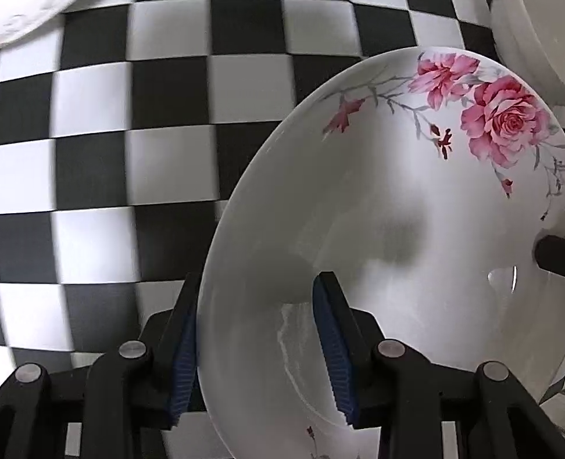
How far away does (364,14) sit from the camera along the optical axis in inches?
7.47

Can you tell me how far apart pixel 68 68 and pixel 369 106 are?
162 millimetres

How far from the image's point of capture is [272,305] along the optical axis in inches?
4.97

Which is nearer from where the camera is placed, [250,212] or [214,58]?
[250,212]

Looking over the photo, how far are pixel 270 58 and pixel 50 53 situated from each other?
0.130 meters

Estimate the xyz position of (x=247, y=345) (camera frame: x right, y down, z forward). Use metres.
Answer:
(-0.012, 0.041, 0.121)

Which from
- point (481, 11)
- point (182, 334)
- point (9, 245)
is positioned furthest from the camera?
point (481, 11)

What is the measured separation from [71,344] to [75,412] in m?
0.125

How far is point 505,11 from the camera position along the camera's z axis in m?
0.169

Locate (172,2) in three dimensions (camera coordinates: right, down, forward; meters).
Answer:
(-0.062, -0.129, 0.167)

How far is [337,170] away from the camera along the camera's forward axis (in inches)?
4.87

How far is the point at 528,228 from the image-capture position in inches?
6.08

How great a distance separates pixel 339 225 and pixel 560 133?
116 millimetres

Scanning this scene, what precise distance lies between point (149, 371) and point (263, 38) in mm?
175

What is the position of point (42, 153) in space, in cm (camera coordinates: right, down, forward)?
(-12.9, -3.8, 15.8)

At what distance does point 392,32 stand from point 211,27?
0.372ft

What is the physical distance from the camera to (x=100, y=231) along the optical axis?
0.549 ft

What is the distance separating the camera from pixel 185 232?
6.94 inches

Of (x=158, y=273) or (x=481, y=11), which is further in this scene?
(x=481, y=11)

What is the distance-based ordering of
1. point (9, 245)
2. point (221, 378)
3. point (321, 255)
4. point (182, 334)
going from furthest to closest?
1. point (9, 245)
2. point (321, 255)
3. point (221, 378)
4. point (182, 334)

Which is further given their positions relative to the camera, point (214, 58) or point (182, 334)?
point (214, 58)

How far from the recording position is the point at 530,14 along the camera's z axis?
15.9 centimetres

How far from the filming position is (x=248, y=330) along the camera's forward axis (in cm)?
12.0
